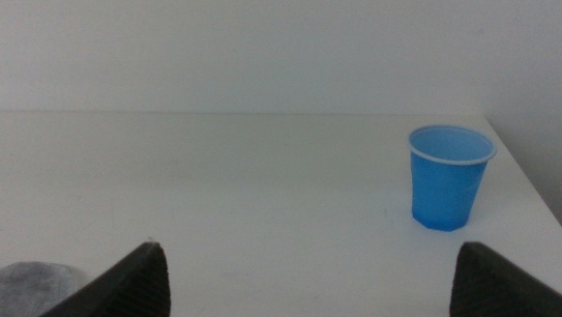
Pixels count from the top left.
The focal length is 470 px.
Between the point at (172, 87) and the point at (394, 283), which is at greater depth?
point at (172, 87)
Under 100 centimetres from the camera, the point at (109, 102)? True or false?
True
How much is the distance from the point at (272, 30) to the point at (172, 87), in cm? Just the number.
16.2
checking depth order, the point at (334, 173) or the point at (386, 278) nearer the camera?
point at (386, 278)
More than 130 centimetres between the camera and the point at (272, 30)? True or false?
False
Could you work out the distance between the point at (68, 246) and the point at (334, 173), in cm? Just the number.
26.6
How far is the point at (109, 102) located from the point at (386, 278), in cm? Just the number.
47.9
